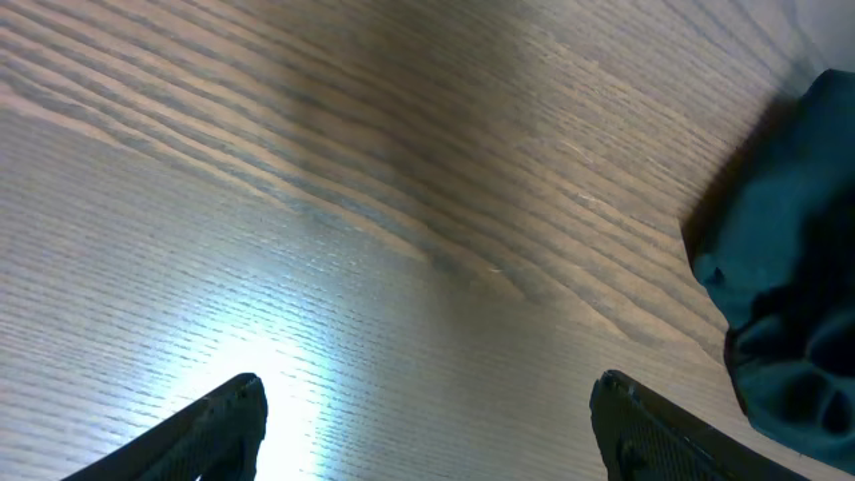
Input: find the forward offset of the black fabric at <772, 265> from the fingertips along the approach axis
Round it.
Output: I'd say 0.16 m.
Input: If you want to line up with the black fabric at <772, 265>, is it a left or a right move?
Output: right
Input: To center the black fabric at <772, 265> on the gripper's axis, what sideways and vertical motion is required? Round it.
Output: It's 0.21 m right and 0.05 m down.
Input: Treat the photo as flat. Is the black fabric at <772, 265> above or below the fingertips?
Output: In the photo, the black fabric at <772, 265> is above the fingertips.
